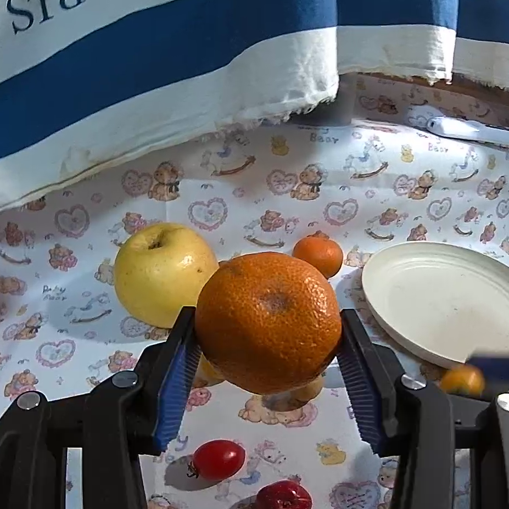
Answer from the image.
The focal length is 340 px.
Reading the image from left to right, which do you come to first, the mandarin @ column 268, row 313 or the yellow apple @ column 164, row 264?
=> The yellow apple.
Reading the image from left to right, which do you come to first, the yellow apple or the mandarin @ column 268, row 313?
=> The yellow apple.
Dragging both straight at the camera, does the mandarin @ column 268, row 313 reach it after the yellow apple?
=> No.
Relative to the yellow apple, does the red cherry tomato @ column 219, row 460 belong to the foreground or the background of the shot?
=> The foreground.
